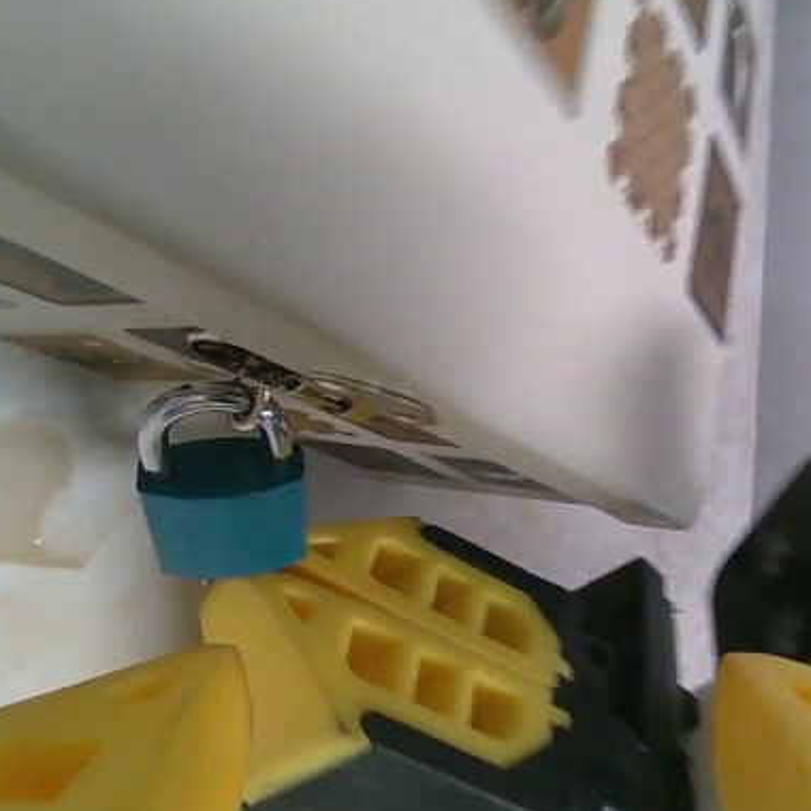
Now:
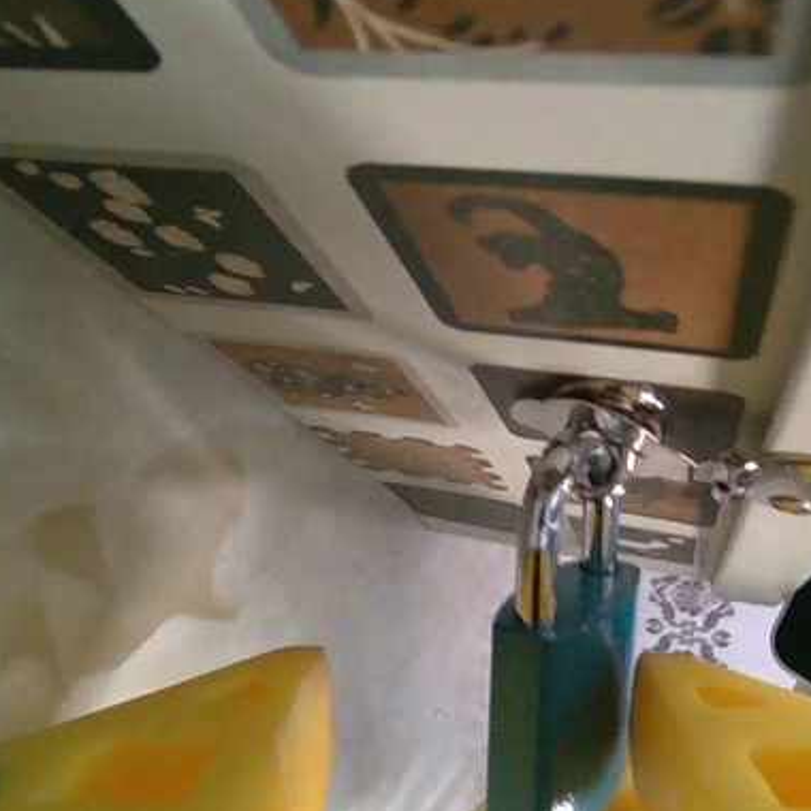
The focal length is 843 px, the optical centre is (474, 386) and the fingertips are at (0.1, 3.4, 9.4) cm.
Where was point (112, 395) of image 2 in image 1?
out of view
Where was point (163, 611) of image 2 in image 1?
out of view
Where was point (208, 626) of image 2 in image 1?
[44, 572]
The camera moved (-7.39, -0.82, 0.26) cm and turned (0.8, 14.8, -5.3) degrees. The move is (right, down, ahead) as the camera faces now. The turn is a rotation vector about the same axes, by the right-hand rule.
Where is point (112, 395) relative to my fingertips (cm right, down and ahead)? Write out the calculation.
Match in image 1: out of view, so can't triangulate
Depth by eye ≈ 9.2 cm
Right of the camera = (x − centre x) × depth ÷ focal length = (112 − 474) × 9.2 ÷ 843 = -4.0 cm
Down from the camera = (y − centre y) × depth ÷ focal length = (395 − 386) × 9.2 ÷ 843 = 0.1 cm
From the fingertips = (right, down, depth) − fingertips = (-4.0, 0.1, 9.2) − (0.1, 3.4, 9.4) = (-4.1, -3.3, -0.2) cm
Is that point where the fingertips would close? no
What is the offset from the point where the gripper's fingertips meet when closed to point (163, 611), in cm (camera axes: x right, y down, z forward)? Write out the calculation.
Match in image 1: out of view, so can't triangulate
Depth by eye ≈ 10.6 cm
Right of the camera = (x − centre x) × depth ÷ focal length = (163 − 474) × 10.6 ÷ 843 = -3.9 cm
Down from the camera = (y − centre y) × depth ÷ focal length = (611 − 386) × 10.6 ÷ 843 = 2.8 cm
From the fingertips = (right, down, depth) − fingertips = (-3.9, 2.8, 10.6) − (0.1, 3.4, 9.4) = (-4.0, -0.6, 1.2) cm
Is that point where the fingertips would close? maybe
